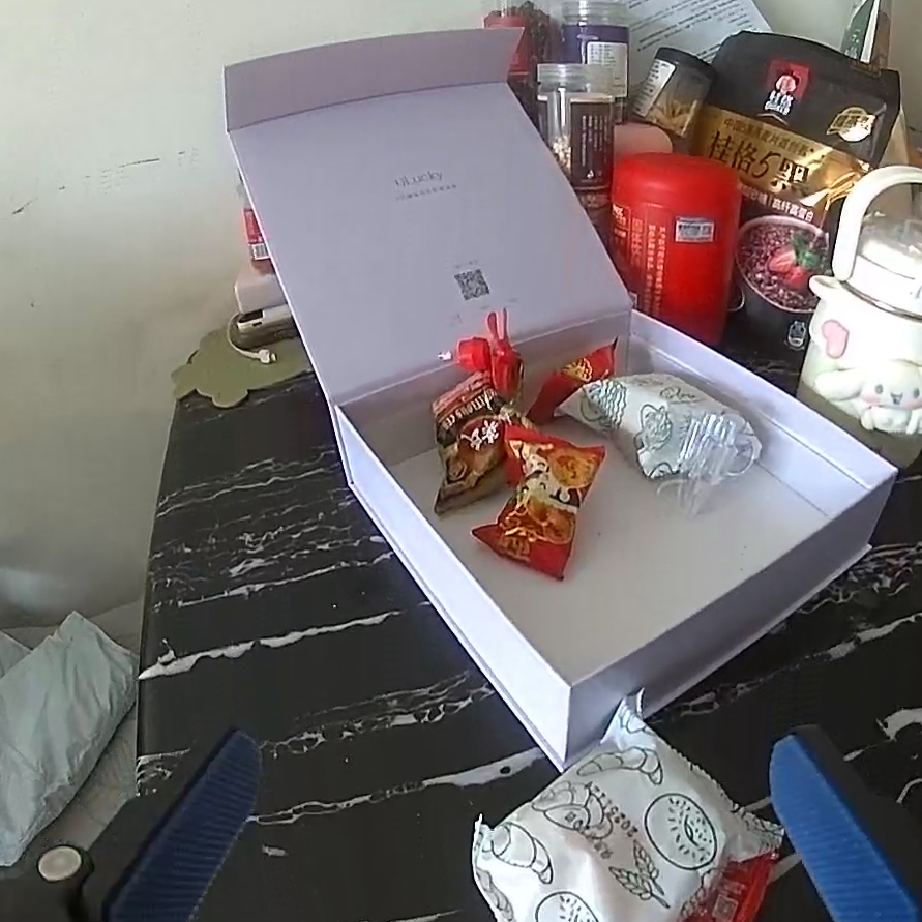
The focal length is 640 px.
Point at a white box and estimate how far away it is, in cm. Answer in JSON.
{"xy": [402, 183], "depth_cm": 37.3}
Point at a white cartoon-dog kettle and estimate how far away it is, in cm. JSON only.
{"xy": [890, 333], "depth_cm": 30.3}
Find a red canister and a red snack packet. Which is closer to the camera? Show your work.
Red canister: pixel (672, 202), depth: about 39.9 cm
Red snack packet: pixel (534, 529), depth: about 31.5 cm
Depths: 31.5 < 39.9
Answer: red snack packet
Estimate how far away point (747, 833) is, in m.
0.190
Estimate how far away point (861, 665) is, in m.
0.277
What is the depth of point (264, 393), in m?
0.472
